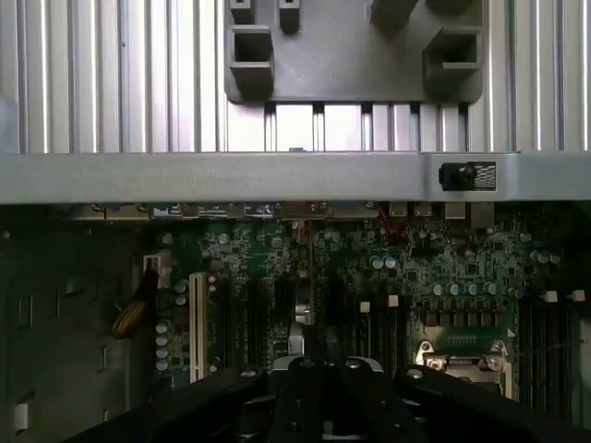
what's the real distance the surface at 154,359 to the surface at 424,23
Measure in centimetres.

33.3 centimeters

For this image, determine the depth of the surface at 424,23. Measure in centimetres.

28.8 centimeters

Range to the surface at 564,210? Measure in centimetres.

27.6 centimeters

